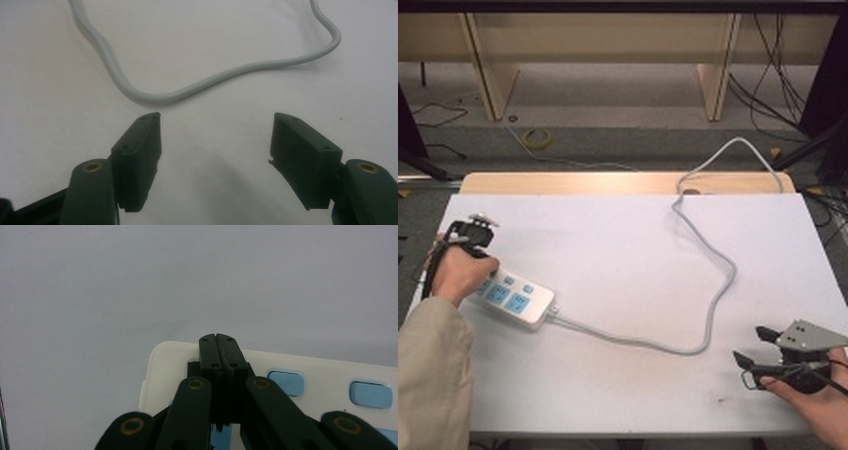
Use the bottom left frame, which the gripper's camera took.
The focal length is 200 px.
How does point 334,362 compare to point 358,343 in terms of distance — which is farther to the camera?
point 358,343

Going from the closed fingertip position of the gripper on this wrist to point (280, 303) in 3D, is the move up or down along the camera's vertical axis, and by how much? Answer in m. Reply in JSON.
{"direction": "up", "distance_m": 0.032}

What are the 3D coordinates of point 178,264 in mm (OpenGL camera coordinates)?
(-16, 55, -153)

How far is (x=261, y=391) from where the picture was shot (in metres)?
0.07

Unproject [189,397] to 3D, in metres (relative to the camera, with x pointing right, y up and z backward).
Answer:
(-0.003, -0.019, -0.066)

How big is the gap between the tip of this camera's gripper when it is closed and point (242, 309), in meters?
0.05

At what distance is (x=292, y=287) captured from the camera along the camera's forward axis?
0.474ft

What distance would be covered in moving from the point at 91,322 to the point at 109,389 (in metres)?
0.05

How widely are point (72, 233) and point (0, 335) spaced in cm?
9.6

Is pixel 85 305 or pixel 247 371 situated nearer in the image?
pixel 247 371

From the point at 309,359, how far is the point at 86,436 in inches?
5.88

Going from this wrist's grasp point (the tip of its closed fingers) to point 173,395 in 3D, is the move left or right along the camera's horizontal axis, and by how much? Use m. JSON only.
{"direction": "left", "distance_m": 0.024}

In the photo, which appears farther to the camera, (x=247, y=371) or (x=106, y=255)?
(x=106, y=255)

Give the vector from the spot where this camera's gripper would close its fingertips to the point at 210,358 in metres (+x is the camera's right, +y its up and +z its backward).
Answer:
(-0.005, -0.001, 0.028)

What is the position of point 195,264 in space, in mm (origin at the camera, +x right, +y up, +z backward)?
(-3, 55, -152)

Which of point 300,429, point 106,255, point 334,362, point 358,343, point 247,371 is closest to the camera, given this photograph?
point 300,429

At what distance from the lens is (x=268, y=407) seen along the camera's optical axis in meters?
0.06

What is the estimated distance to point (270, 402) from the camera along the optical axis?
6.3 cm

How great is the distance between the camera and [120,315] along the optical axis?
150 millimetres

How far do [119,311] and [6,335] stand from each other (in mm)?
89

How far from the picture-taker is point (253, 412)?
6.6 cm

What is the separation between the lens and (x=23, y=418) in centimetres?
14.3

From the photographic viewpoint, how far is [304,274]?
14.5 cm

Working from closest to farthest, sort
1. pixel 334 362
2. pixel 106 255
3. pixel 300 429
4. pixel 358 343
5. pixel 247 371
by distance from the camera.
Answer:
1. pixel 300 429
2. pixel 247 371
3. pixel 334 362
4. pixel 358 343
5. pixel 106 255

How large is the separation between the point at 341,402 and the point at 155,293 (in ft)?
0.43

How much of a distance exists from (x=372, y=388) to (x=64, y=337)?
194 millimetres

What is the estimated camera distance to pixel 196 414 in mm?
58
